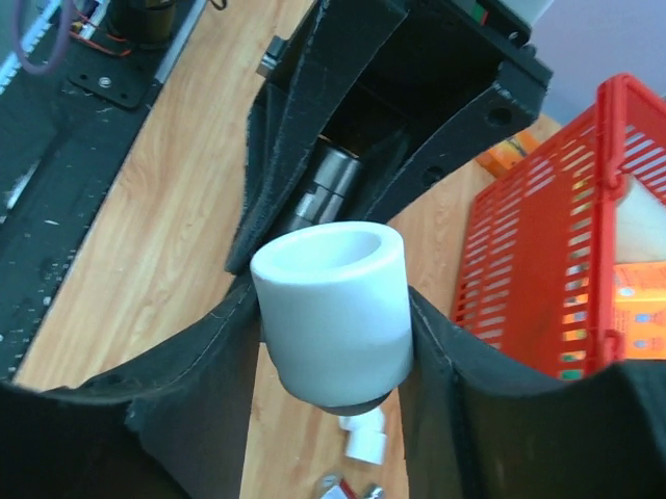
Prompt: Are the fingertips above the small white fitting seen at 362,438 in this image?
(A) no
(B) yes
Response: (B)

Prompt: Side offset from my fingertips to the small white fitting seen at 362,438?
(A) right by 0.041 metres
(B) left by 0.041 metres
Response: (A)

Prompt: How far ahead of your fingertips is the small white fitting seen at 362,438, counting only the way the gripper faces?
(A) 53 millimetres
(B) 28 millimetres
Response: (A)

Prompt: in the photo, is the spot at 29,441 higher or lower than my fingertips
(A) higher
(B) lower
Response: (B)

